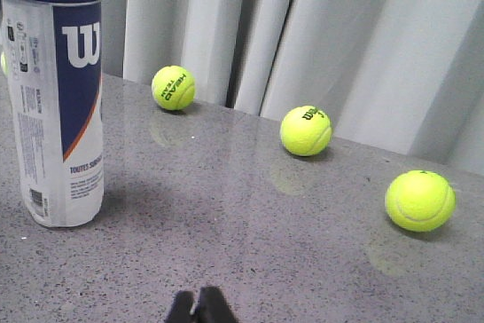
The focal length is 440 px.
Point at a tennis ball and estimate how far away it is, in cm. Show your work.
Pixel: (419, 197)
Edge pixels: (420, 170), (420, 231)
Span in pixels = 231 - 170 = 61 px
Real span ≈ 6.3 cm
Distance from the camera = focal length * real span / span in pixels = 440 * 6.3 / 61 = 45.4 cm
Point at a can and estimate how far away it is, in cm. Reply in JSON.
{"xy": [51, 37], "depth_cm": 30.4}
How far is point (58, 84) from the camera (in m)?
0.325
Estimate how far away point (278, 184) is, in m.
0.532
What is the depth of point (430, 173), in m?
0.459
